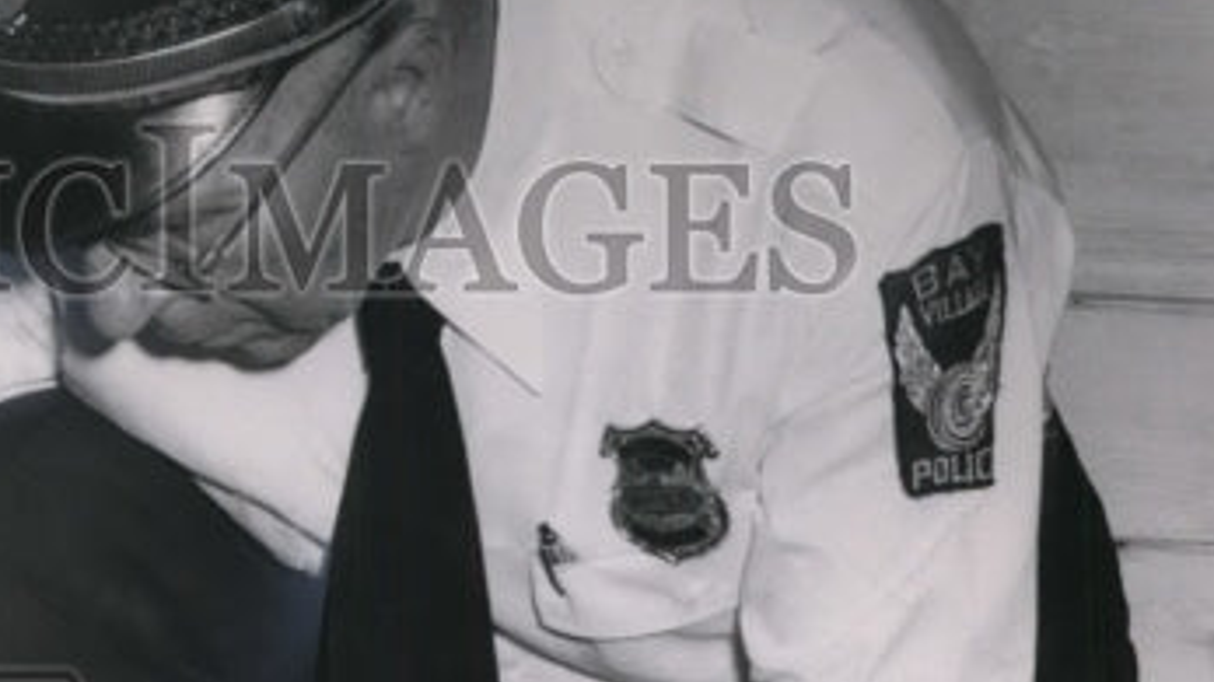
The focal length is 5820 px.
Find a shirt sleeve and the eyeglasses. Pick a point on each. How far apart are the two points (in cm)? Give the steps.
Shirt sleeve: at (848, 652), depth ≈ 243.5 cm
Eyeglasses: at (225, 176), depth ≈ 235.1 cm
Difference across the image ≈ 32.4 cm
Depth difference = 243.5 − 235.1 = 8.4 cm
Distance = √(difference across the image² + depth difference²) = √(32.4² + 8.4²) = 33.5 cm
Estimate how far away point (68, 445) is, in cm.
260.4
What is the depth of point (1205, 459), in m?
3.018
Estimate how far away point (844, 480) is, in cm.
243.5
